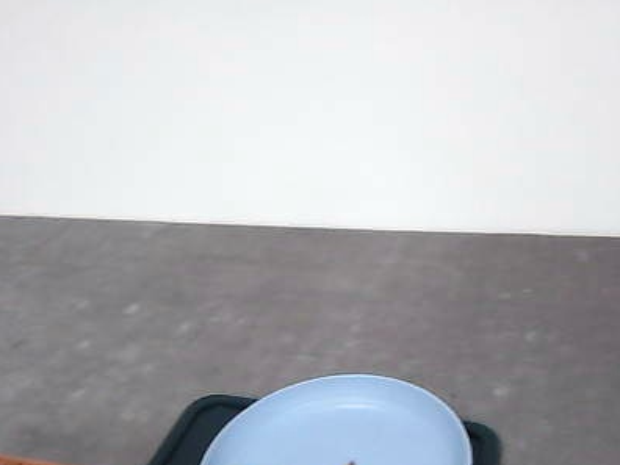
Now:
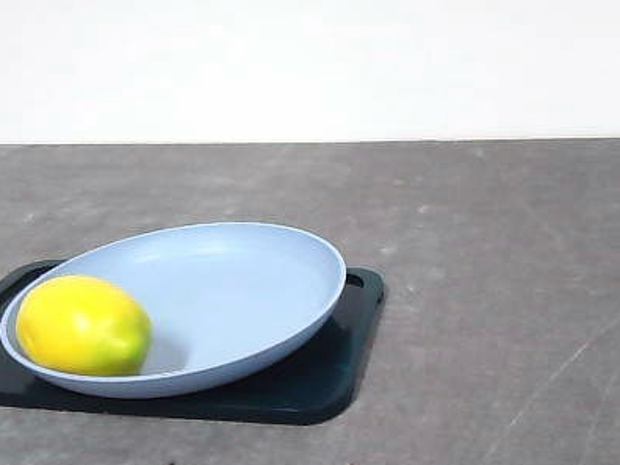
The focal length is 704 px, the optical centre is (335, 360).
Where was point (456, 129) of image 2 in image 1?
[560, 224]
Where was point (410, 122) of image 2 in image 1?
[516, 217]
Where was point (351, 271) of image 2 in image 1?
[470, 427]
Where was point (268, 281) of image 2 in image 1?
[401, 440]
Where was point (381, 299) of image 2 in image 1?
[497, 461]
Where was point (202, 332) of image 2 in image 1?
out of view
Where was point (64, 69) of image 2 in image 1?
[200, 163]
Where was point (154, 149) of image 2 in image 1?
[278, 235]
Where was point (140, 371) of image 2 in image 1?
out of view
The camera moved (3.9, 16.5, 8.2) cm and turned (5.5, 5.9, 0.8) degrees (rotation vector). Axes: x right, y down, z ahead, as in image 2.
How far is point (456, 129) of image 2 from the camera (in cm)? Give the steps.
Same point in image 1: (560, 224)
Lens distortion: small
Corrected for the turn = (560, 224) rotated by (-5.5, -5.9, -0.8) degrees = (478, 293)
Parallax in y = 293 - 129 = 164 px
Pixels from centre = 293 - 360 = -67 px
Depth = (focal length * move down - pixels from centre * move ahead) / parallax = (704 * 16.5 - (-67) * 8.2) / 164 = (11616 - (-549.4)) / 164 = 12165.4 / 164 = 74.2 cm
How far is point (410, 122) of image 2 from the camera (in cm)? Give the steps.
Same point in image 1: (516, 217)
Lens distortion: small
Corrected for the turn = (516, 217) rotated by (-5.5, -5.9, -0.8) degrees = (437, 287)
Parallax in y = 287 - 122 = 165 px
Pixels from centre = 287 - 360 = -73 px
Depth = (focal length * move down - pixels from centre * move ahead) / parallax = (704 * 16.5 - (-73) * 8.2) / 165 = (11616 - (-598.6)) / 165 = 12214.6 / 165 = 74.0 cm
